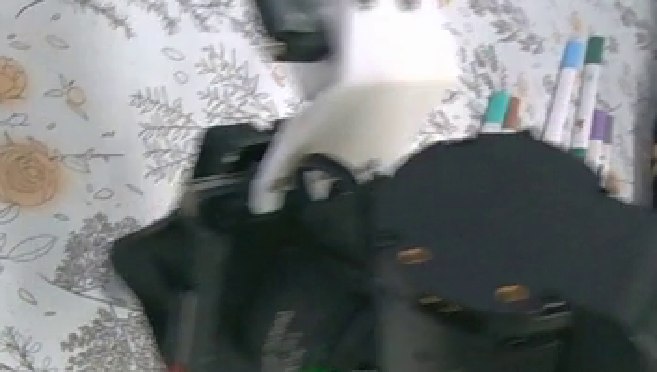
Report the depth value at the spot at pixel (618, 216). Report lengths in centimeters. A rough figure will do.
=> 17 cm.
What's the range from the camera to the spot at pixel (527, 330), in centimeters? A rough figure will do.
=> 15 cm.
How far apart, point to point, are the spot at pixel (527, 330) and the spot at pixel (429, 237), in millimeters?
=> 29 mm.
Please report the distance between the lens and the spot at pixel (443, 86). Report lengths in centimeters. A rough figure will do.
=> 25 cm.
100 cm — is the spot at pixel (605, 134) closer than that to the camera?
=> Yes.
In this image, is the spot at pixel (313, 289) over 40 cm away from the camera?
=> No.
